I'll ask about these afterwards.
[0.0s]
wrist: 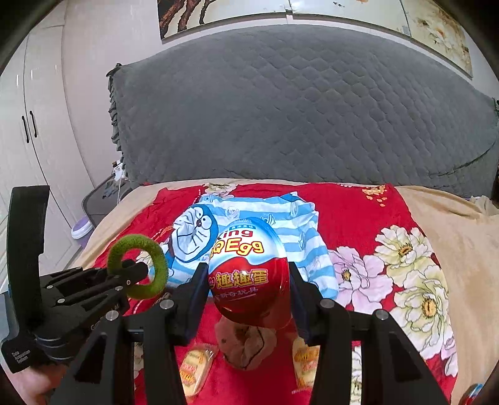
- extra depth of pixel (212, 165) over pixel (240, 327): 0.444 m.
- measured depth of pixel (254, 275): 0.094 m.
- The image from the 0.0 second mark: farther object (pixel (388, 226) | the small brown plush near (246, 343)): Pixel (388, 226).
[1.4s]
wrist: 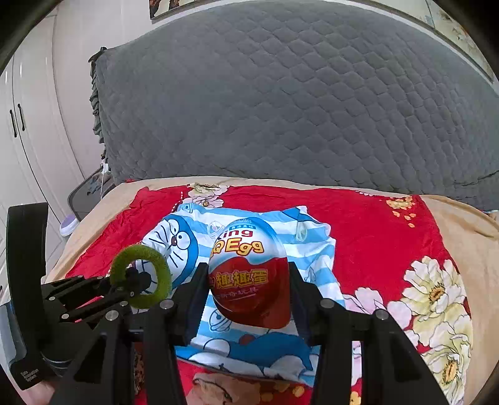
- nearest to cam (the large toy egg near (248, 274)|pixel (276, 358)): The large toy egg near (248, 274).
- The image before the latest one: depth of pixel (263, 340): 0.215 m.
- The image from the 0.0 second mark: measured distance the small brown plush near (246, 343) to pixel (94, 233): 0.630 m.
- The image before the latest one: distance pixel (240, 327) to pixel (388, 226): 0.379 m.
